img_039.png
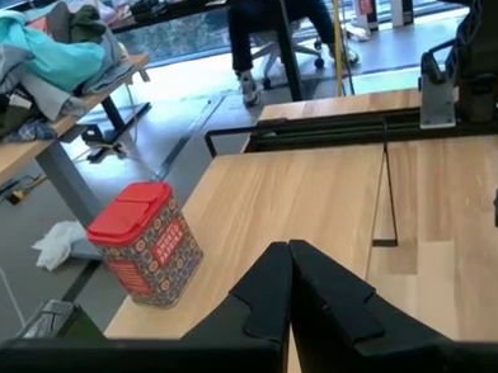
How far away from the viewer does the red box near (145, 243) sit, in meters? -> Approximately 0.302 metres.
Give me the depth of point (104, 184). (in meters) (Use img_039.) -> Approximately 2.474 metres.
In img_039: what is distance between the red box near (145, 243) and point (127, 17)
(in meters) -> Approximately 2.044 metres.
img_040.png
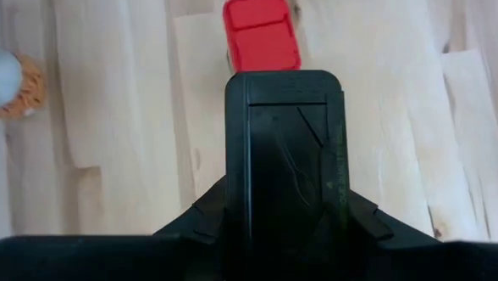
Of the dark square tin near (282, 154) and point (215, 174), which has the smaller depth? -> The dark square tin near (282, 154).
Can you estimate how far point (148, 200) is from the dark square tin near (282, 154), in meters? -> Approximately 0.220 metres.
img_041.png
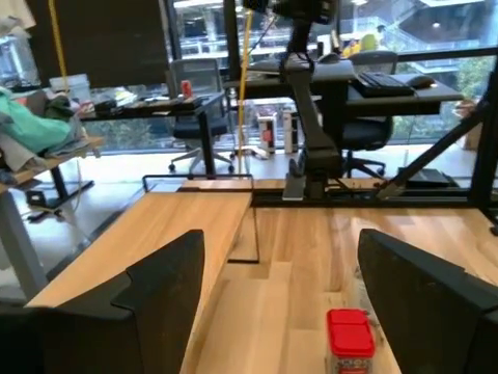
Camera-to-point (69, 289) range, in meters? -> Approximately 0.375 metres.
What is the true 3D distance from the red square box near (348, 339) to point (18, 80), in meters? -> Approximately 4.221 metres.
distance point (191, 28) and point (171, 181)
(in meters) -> Approximately 1.553 metres.
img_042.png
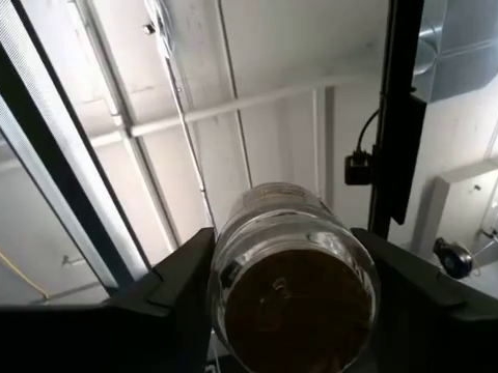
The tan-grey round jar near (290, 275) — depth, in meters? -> Approximately 0.070 metres.
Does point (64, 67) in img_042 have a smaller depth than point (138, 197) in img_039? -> No.
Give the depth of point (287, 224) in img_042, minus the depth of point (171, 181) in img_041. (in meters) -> -3.034 metres.
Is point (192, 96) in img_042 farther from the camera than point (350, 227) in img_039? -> Yes.
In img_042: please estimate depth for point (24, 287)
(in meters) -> Approximately 1.377 metres.
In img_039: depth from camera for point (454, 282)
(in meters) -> Approximately 0.446 metres.
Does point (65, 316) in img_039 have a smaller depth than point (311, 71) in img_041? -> Yes.
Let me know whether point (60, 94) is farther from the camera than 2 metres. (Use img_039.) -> No.
